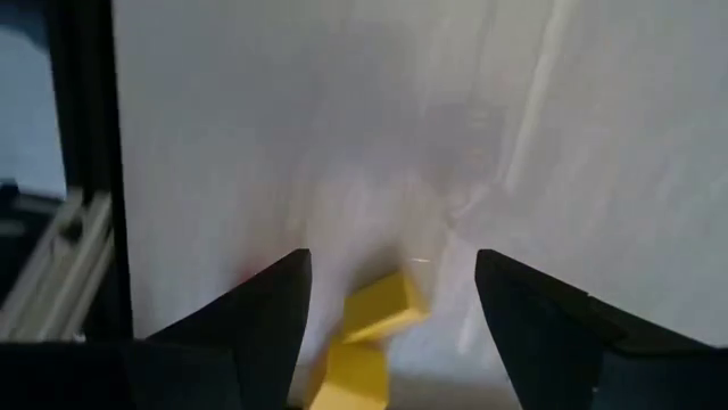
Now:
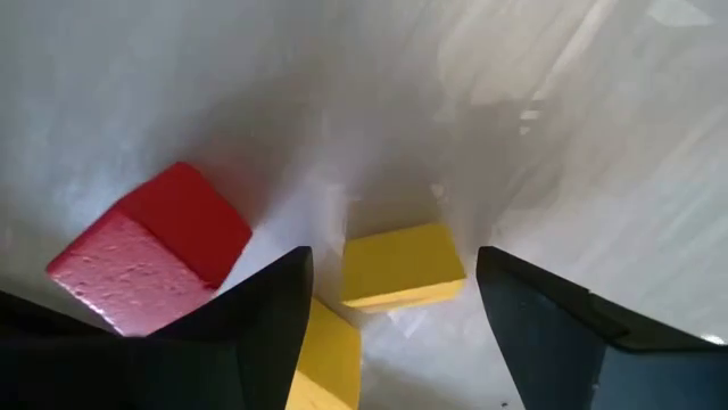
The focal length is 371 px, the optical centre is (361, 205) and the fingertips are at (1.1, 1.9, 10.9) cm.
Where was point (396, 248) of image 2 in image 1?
[378, 296]
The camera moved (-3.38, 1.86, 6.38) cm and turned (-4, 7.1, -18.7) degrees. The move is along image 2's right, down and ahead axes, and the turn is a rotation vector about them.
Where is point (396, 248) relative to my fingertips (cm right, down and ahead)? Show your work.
Match in image 1: (378, 296)
Lens distortion: small
With the camera's turn undone = (378, 296) rotated by (4, -7.1, 18.7) degrees = (307, 263)
Shift in x = 307 − 396 = -89 px
Pixels from centre = 307 − 361 = -54 px
Depth = (focal length × move right − pixels from centre × move ahead) / shift = (371 × (-3.38) − (-54) × 6.38) / (-89) = (-1253.98 − (-344.52)) / (-89) = -909.46 / (-89) = 10.2 cm
Right of the camera = (x − centre x) × depth / focal length = (396 − 361) × 10.2 / 371 = 1.0 cm
Down from the camera = (y − centre y) × depth / focal length = (248 − 205) × 10.2 / 371 = 1.2 cm
Offset = (right, down, depth) − fingertips = (1.0, 1.2, 10.2) − (1.1, 1.9, 10.9) = (-0.1, -0.7, -0.7) cm
Between the fingers? yes
